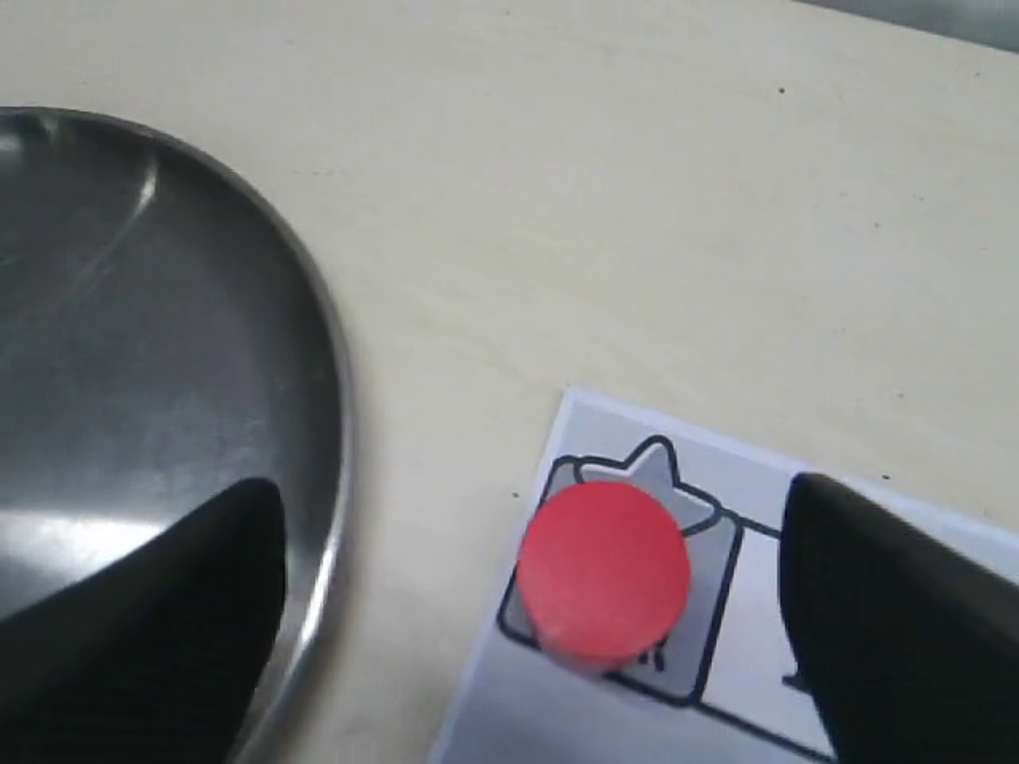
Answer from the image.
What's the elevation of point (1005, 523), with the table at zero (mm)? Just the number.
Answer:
0
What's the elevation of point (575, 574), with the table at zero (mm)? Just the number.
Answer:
56
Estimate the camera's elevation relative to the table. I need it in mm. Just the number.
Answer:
214
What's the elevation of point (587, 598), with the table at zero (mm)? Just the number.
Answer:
56
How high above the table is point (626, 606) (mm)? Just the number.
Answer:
56
